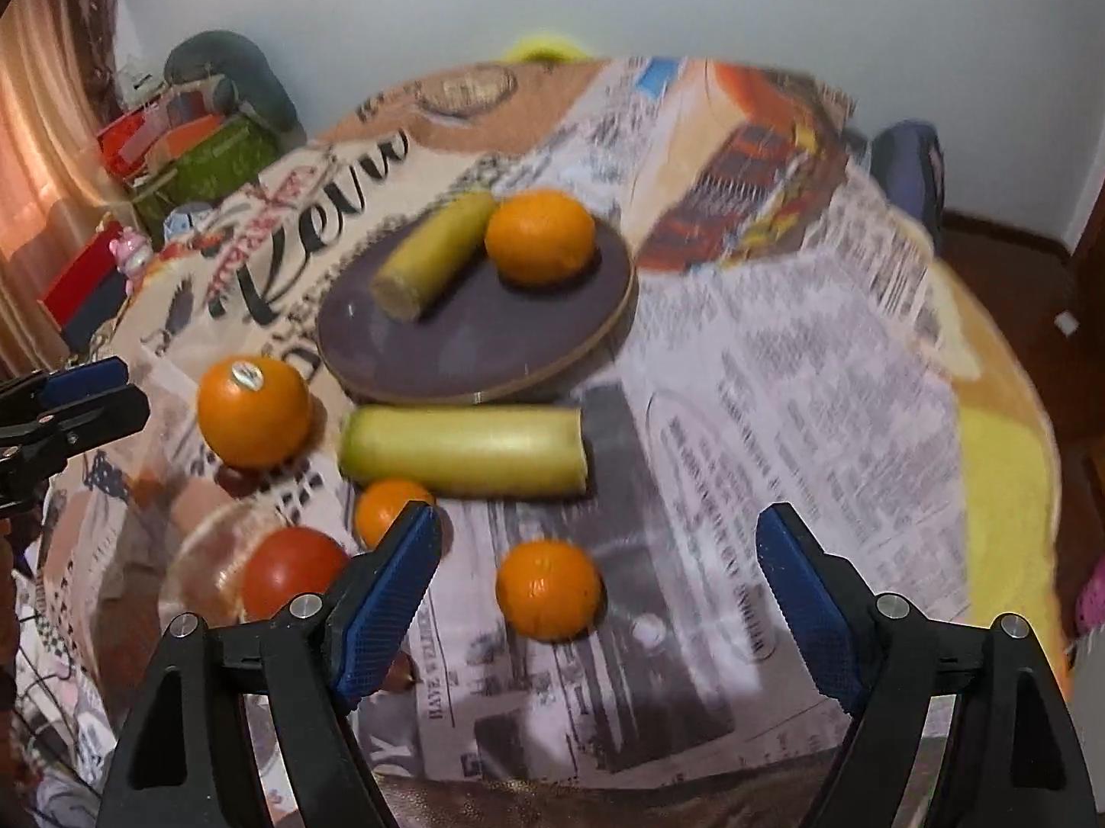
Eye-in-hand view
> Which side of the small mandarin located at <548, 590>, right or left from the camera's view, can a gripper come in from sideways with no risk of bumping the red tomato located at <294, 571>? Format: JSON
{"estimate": "right"}
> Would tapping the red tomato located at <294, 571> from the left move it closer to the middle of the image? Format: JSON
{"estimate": "yes"}
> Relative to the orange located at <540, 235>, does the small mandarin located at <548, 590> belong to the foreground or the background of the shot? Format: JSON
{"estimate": "the foreground"}
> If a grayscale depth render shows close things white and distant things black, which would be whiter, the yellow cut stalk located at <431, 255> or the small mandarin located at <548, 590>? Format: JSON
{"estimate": "the small mandarin"}
